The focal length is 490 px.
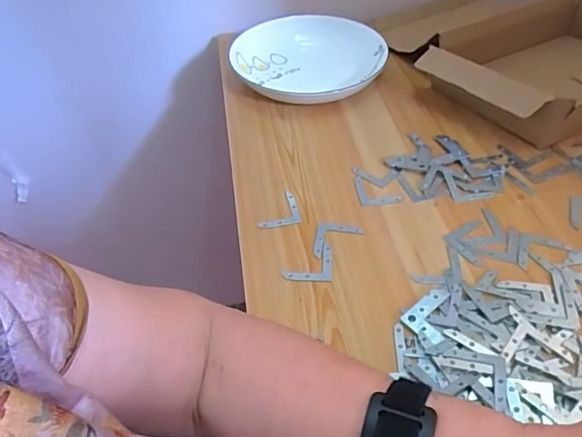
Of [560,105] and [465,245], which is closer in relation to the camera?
[465,245]

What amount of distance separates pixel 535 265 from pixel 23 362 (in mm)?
394

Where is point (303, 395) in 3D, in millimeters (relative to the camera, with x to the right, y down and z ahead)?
(7, 102, 281)

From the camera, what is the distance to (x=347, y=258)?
17.14 inches

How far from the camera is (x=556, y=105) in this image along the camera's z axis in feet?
1.672

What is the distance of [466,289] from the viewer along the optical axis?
1.319ft

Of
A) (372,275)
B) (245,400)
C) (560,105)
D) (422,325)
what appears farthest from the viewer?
(560,105)

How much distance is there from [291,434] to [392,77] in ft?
1.654

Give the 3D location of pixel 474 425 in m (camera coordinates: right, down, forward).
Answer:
(0.095, 0.107, 0.253)

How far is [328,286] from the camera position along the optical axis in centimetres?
41.3

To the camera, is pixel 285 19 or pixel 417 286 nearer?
pixel 417 286

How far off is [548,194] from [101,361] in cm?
44.3

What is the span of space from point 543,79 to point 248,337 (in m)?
0.548

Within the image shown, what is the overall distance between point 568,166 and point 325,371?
1.271ft

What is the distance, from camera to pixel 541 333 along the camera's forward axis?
1.224 ft

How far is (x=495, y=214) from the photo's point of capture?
471mm

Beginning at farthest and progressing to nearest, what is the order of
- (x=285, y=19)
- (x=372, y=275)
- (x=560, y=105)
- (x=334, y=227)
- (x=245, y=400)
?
(x=285, y=19), (x=560, y=105), (x=334, y=227), (x=372, y=275), (x=245, y=400)

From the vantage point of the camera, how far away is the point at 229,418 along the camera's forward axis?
0.292 meters

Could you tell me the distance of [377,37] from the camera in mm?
666

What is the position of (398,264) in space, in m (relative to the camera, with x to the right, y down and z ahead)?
(0.094, 0.040, 0.425)

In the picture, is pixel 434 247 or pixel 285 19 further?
pixel 285 19

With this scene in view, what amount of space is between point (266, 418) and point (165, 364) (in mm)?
66

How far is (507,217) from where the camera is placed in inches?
18.45
